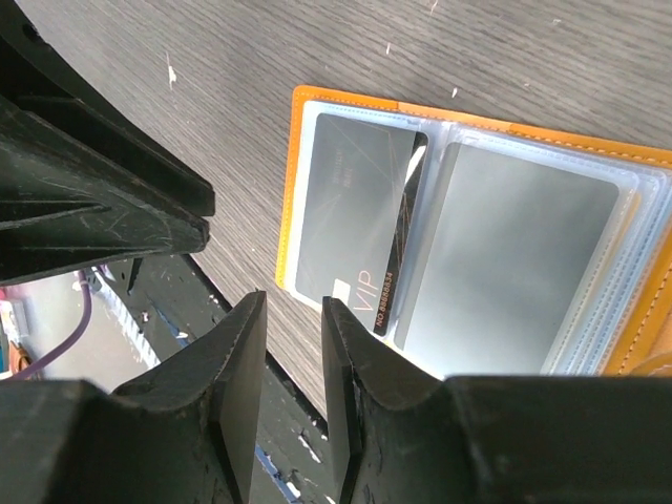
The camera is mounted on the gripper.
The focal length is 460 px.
> Is the point at x=53, y=190 more distant from the camera than 9.4 centimeters? True or false?
True
> Looking at this photo, what's the depth of the dark grey card marked VIP at x=353, y=205?
19.7 centimeters
> Which one is more in the foreground, the point at x=270, y=228 or the plain grey card at x=507, y=263?
The plain grey card at x=507, y=263
> I want to know how far the point at x=372, y=235 is from the camera.
19.2 centimeters
> Determine whether the point at x=498, y=145 is positioned at a distance of less than 20 centimeters from the camera. True or false?
True
> How far from the camera would you say the point at x=7, y=195 is?
13.4 centimeters
